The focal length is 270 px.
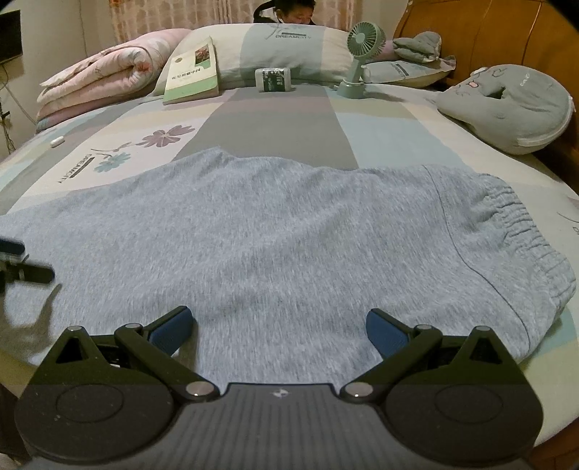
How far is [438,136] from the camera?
1.239 feet

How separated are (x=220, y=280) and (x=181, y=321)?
0.050 m

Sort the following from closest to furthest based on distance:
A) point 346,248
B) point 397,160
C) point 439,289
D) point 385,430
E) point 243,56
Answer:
point 385,430
point 439,289
point 346,248
point 397,160
point 243,56

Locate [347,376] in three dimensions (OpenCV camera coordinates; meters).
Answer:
(0.032, 0.061, 0.117)

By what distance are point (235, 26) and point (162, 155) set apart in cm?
68.1

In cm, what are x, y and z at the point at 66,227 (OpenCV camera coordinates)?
(-24.0, -2.4, 23.0)

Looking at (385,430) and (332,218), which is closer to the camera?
(385,430)

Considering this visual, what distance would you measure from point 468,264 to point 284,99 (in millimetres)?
528

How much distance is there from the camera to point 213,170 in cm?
27.2

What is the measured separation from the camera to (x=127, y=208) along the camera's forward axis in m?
0.244

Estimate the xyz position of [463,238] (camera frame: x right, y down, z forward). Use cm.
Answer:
(13.9, -0.8, 17.2)

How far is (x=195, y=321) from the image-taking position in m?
0.147

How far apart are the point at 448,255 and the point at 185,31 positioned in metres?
1.404

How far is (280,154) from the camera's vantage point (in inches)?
12.53

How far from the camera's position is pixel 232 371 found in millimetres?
123

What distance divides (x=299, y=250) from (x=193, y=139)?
0.305 meters

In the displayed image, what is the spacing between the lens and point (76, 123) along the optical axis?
0.717 meters

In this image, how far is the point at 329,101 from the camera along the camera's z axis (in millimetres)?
509

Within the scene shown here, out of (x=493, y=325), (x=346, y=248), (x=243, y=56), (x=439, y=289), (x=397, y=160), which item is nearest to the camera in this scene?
(x=493, y=325)

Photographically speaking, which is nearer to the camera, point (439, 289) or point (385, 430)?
point (385, 430)

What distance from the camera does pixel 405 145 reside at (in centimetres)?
34.0

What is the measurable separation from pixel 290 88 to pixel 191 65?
1.102 ft
